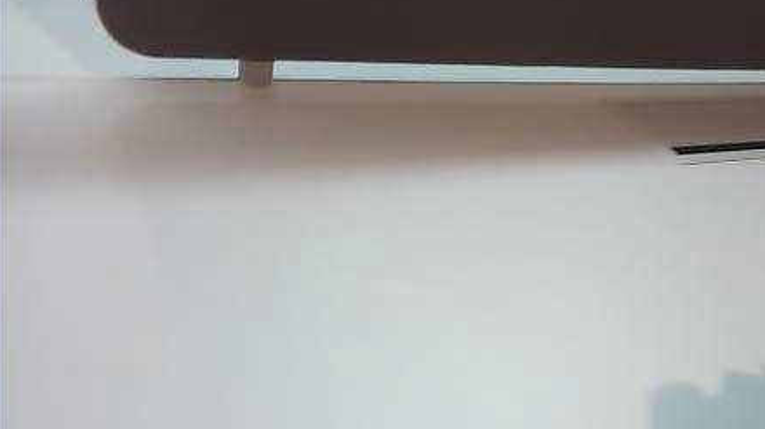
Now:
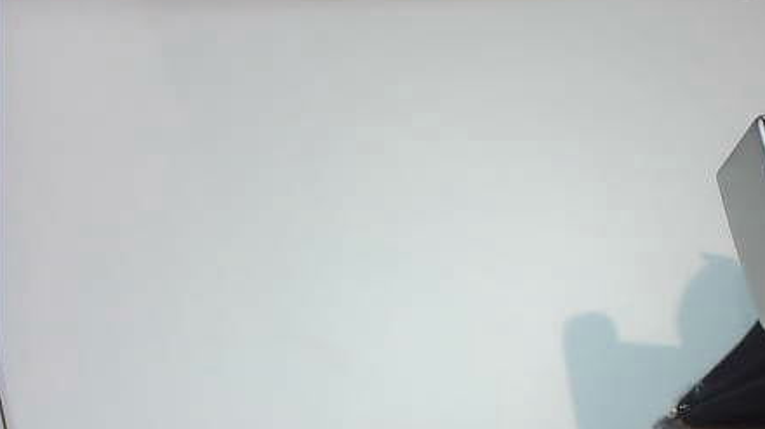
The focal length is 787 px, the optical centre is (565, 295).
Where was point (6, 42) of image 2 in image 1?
[7, 231]
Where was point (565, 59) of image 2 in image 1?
[524, 228]
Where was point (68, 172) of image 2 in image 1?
[60, 345]
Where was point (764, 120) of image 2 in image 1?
moved
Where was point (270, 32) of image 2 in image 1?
[253, 214]
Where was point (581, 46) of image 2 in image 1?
[538, 215]
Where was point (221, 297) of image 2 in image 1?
out of view
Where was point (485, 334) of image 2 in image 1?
out of view
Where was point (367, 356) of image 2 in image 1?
out of view
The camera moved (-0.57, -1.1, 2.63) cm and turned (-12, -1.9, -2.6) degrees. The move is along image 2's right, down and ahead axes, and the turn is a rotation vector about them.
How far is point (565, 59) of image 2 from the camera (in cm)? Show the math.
Match in image 1: (524, 228)
Lens distortion: small
Corrected for the turn = (524, 228) rotated by (12, 1.9, 2.6) degrees = (556, 55)
Parallax in x = 556 - 565 = -9 px, too small to triangulate
Estimated depth ~ 47.4 cm
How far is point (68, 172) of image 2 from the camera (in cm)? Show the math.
Match in image 1: (60, 345)
Lens distortion: small
Corrected for the turn = (60, 345) rotated by (12, 1.9, 2.6) degrees = (93, 158)
Parallax in x = 93 - 68 = 25 px
Pixels from centre = 93 - 565 = -472 px
Depth = (focal length * move right - pixels from centre * move ahead) / parallax = (787 * (-0.57) - (-472) * 2.63) / 25 = (-448.59 - (-1241.36)) / 25 = 792.77 / 25 = 31.7 cm
